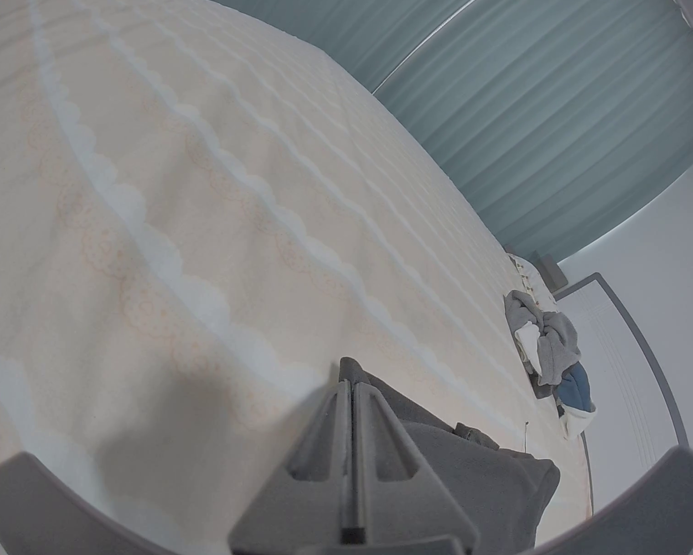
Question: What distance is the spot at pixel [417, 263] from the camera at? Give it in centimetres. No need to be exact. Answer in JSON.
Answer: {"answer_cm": 25}

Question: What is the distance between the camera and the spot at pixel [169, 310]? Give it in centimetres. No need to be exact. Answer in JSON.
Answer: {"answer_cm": 8}

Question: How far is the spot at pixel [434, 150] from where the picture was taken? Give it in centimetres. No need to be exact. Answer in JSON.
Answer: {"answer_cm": 125}

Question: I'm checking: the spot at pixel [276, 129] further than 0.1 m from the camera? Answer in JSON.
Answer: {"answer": true}

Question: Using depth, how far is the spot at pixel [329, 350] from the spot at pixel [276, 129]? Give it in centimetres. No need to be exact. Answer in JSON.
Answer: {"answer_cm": 20}

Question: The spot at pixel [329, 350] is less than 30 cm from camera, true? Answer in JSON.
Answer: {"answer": true}

